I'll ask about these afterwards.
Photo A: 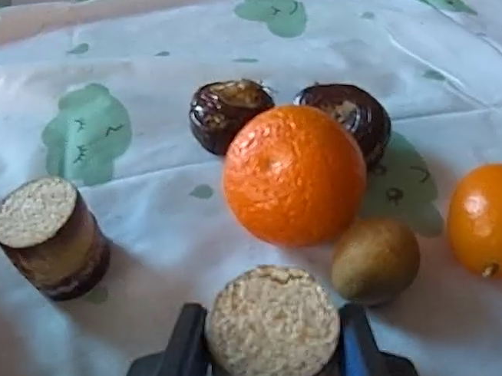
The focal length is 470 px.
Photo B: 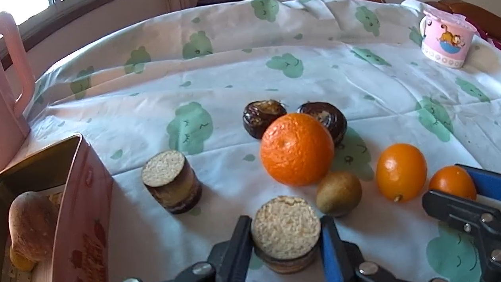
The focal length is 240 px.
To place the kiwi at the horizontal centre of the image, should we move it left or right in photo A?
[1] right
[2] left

[2] left

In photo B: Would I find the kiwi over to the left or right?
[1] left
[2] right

[2] right

